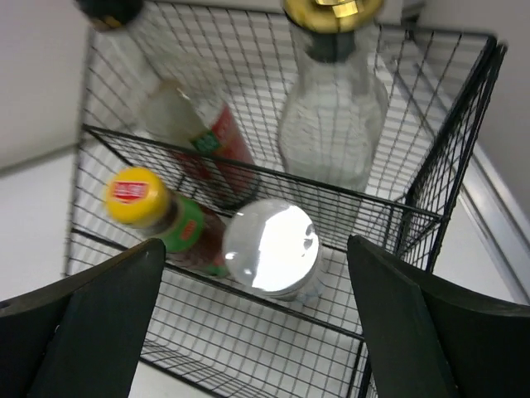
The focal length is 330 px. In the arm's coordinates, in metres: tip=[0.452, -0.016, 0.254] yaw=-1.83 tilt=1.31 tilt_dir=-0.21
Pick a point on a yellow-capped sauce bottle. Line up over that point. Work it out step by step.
Yellow-capped sauce bottle: at (138, 201)
Spot straight below the gripper: (271, 265)
Error right in the picture ~ -0.062 m
Error up in the picture ~ 0.028 m
Picture right, in the arm's axes = (cos(yaw), sin(yaw)) = (cos(-1.83), sin(-1.83)) = (-0.256, -0.967)
Picture up, in the arm's axes = (-sin(yaw), cos(yaw)) = (0.967, -0.256)
Move = error right * picture right + error up * picture up = -0.062 * (-0.256, -0.967) + 0.028 * (0.967, -0.256) = (0.043, 0.053) m
New position = tip + move = (0.452, -0.016) + (0.043, 0.053) = (0.495, 0.037) m
Length of the move = sqrt(0.043**2 + 0.053**2) = 0.068 m
Lined up before the move (within 0.02 m)? 0.068 >= 0.02, so no
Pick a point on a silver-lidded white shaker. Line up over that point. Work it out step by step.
Silver-lidded white shaker: at (271, 242)
Spot straight below the gripper: (271, 265)
Error right in the picture ~ 0.001 m
Error up in the picture ~ 0.014 m
Picture right, in the arm's axes = (cos(yaw), sin(yaw)) = (cos(-1.83), sin(-1.83)) = (-0.256, -0.967)
Picture up, in the arm's axes = (-sin(yaw), cos(yaw)) = (0.967, -0.256)
Move = error right * picture right + error up * picture up = 0.001 * (-0.256, -0.967) + 0.014 * (0.967, -0.256) = (0.013, -0.005) m
New position = tip + move = (0.452, -0.016) + (0.013, -0.005) = (0.465, -0.021) m
Length of the move = sqrt(0.013**2 + (-0.005)**2) = 0.014 m
Lined up before the move (within 0.02 m)? 0.014 < 0.02, so yes
